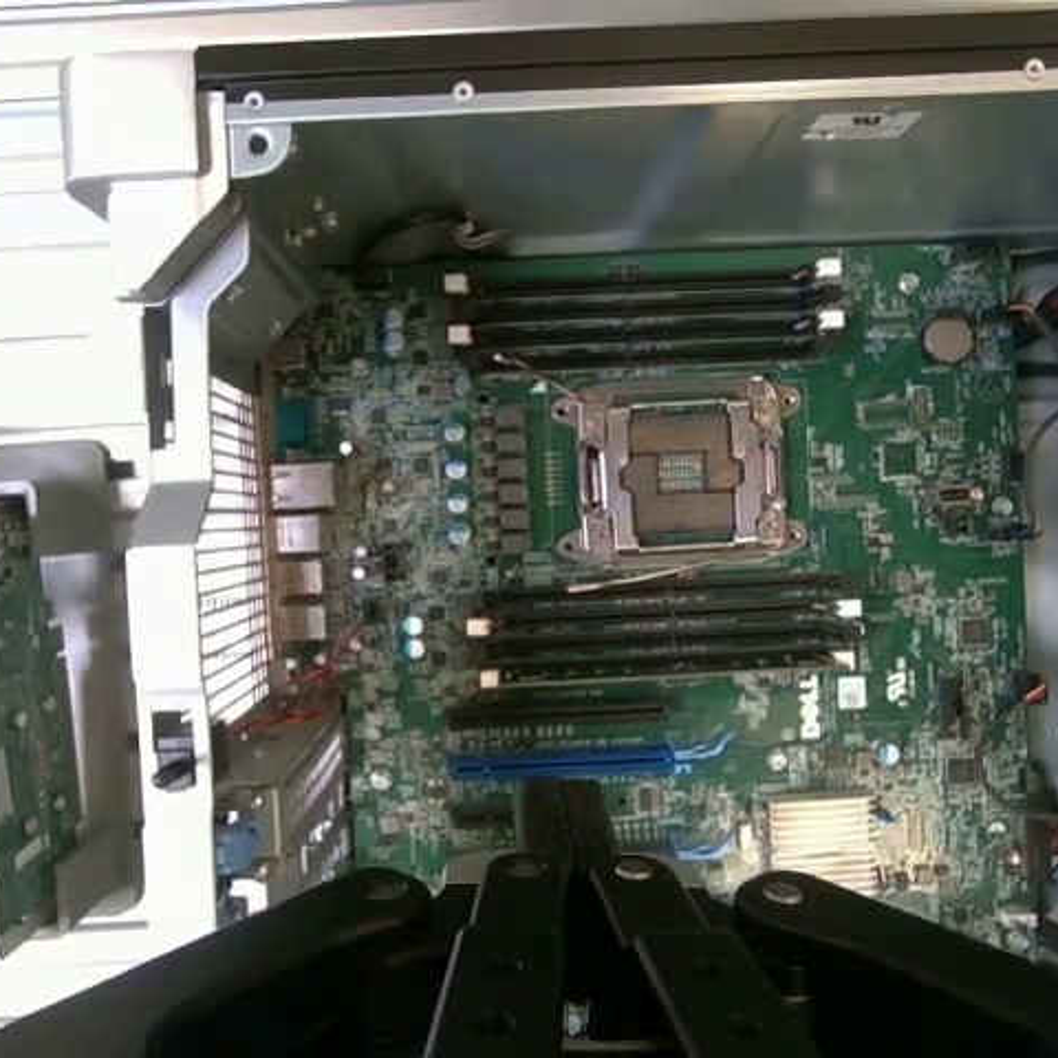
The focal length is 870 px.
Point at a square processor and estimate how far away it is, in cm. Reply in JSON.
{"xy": [682, 468], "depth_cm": 35.4}
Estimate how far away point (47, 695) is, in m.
0.34
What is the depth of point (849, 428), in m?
0.36
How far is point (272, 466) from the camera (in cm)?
33.0
